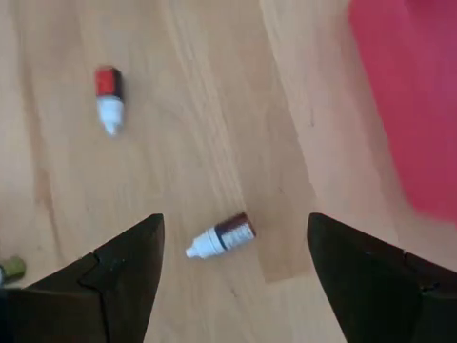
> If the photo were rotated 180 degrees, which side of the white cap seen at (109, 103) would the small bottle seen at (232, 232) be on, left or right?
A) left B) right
A
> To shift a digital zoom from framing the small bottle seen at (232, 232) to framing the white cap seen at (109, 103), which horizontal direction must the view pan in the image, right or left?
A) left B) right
A
